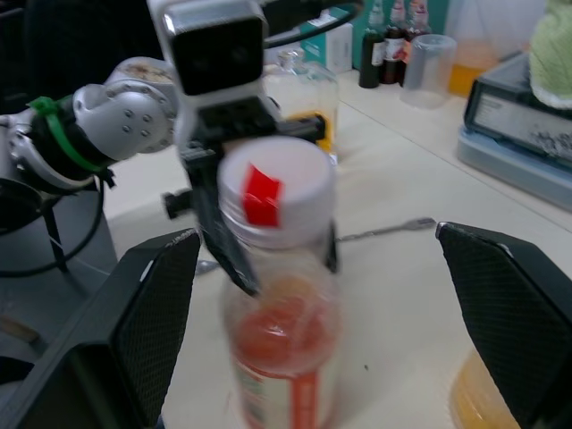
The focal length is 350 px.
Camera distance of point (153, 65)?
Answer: Looks like 0.254 m.
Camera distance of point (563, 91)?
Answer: Looks like 0.321 m.
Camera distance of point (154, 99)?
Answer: Looks like 0.239 m.
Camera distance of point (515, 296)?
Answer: Looks like 0.069 m.
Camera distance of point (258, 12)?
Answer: Looks like 0.152 m.
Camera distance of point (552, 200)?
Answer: Looks like 0.361 m.
